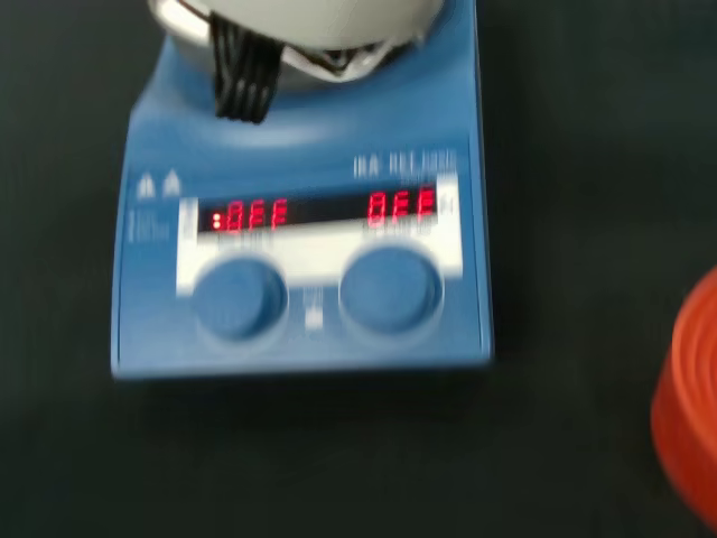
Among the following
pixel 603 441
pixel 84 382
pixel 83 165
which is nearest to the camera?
pixel 603 441

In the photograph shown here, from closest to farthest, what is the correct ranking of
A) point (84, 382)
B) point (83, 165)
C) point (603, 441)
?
point (603, 441) < point (84, 382) < point (83, 165)

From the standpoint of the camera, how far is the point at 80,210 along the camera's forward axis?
367mm

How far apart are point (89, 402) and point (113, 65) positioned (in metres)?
0.224

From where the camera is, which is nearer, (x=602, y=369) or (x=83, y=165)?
(x=602, y=369)

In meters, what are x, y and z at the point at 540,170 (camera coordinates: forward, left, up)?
(0.331, -0.086, 0.048)

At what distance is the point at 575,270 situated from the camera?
11.83 inches

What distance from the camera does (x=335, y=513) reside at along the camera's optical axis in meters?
0.265

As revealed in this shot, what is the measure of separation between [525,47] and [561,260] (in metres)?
0.132

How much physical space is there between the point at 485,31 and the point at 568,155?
10.2 centimetres

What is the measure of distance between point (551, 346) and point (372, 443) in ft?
0.271

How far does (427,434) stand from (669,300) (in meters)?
0.115

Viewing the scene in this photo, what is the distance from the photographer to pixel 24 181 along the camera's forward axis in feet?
1.272

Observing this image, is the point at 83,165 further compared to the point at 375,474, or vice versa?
the point at 83,165

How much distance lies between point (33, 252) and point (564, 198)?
10.71 inches

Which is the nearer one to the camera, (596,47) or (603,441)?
(603,441)

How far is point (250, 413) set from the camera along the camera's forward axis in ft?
0.970

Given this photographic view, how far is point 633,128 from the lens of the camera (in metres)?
0.332

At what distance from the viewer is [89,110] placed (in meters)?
0.410

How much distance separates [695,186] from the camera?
12.23 inches

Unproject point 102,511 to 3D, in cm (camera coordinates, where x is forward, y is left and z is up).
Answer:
(28.4, 10.6, -9.9)

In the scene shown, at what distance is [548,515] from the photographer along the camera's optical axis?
0.828 feet

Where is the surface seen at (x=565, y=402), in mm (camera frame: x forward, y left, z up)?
(269, -80, -52)
